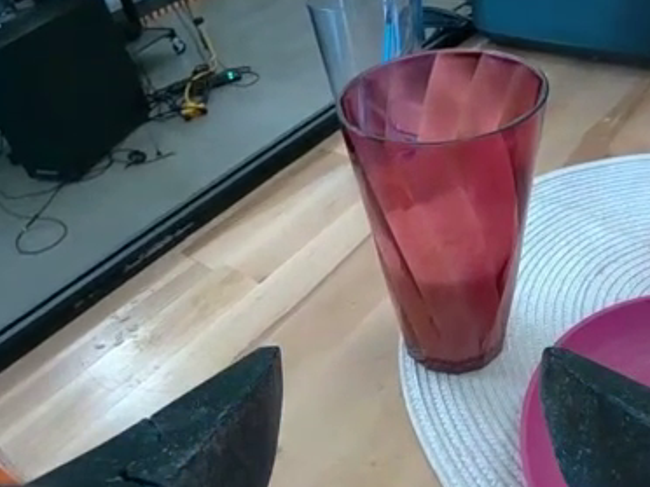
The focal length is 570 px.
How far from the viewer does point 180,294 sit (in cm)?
42.1

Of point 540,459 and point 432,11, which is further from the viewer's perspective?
point 432,11

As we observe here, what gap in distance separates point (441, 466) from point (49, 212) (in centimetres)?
235.5

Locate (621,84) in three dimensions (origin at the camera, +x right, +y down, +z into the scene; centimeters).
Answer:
(28.7, -15.4, 53.5)

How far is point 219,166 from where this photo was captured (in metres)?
2.366

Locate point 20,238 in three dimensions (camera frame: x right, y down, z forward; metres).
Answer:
(-1.148, -0.016, 2.209)

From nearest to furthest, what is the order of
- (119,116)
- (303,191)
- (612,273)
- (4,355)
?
(612,273) → (4,355) → (303,191) → (119,116)

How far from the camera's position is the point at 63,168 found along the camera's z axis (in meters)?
2.464

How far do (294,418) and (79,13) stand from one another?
8.323 ft

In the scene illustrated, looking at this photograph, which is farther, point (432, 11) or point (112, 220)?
point (112, 220)

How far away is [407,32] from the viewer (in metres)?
0.427

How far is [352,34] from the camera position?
428 mm

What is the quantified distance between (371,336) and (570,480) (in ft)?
0.866

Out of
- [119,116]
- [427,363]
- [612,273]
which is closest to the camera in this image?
[427,363]

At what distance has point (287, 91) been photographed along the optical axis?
2.827 m

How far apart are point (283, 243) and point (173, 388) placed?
14.2cm

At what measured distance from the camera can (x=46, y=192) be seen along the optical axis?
2441mm

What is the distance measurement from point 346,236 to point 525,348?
165 millimetres

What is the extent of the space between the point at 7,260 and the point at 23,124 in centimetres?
59.2

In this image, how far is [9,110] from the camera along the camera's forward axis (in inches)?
91.10

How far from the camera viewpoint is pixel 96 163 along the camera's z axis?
2572 mm

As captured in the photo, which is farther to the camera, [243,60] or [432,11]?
[243,60]

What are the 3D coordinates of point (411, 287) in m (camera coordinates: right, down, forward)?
(0.043, 0.022, 0.275)
